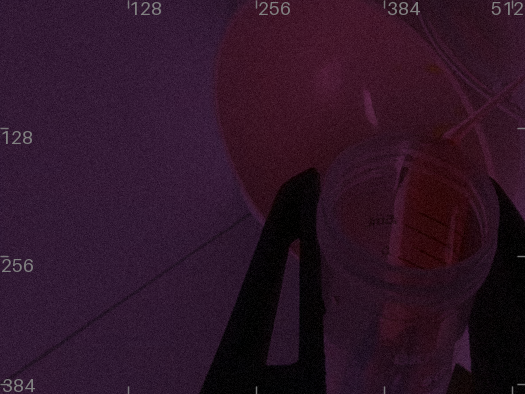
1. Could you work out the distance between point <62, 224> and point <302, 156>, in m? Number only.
0.141
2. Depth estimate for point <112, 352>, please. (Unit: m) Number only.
0.435
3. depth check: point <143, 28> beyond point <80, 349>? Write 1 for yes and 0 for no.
0
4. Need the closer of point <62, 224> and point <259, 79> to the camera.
point <259, 79>
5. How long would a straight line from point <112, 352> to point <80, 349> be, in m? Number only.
0.033
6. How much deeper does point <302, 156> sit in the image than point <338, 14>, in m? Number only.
0.063
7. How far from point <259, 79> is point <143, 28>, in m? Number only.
0.074
